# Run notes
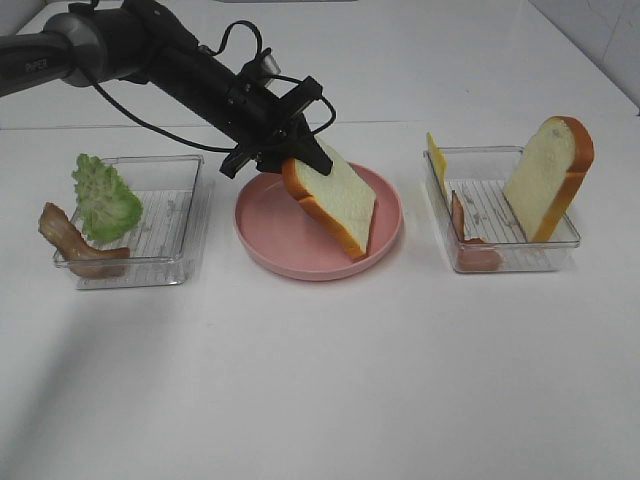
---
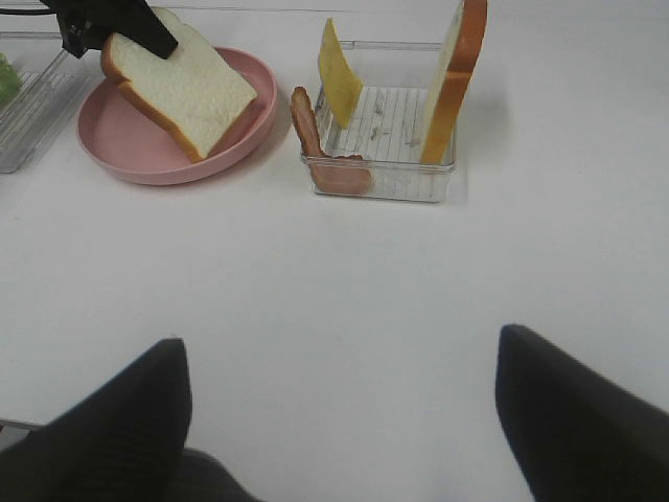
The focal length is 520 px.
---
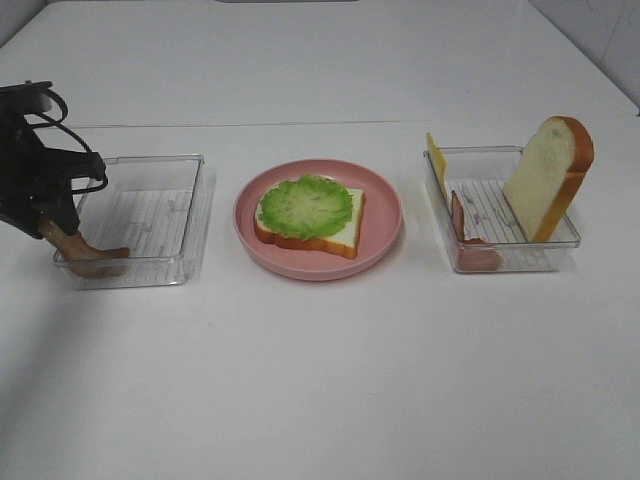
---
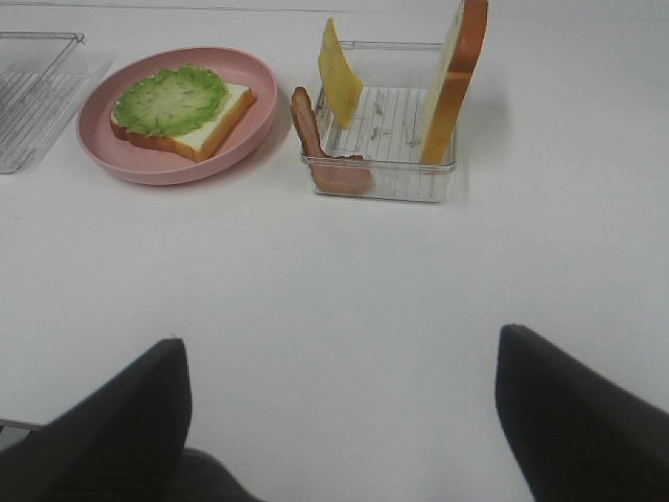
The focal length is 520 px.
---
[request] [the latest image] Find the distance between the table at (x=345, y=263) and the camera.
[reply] Around 17.0 inches.
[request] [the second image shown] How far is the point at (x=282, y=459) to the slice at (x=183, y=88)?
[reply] Around 13.7 inches.
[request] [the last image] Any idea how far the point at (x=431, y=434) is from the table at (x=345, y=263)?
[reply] Around 5.9 inches.
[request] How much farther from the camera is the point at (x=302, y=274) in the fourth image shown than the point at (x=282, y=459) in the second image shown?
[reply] 3.6 inches.
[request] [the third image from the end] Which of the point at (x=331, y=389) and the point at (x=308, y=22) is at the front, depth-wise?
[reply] The point at (x=331, y=389).
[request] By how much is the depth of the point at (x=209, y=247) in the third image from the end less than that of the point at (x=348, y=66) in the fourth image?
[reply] 4.4 inches.
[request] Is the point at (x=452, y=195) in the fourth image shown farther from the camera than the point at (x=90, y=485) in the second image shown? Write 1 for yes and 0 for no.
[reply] 1
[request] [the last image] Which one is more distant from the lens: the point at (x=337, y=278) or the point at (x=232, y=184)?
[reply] The point at (x=232, y=184).
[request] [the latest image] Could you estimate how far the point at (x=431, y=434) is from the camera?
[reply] Around 13.3 inches.
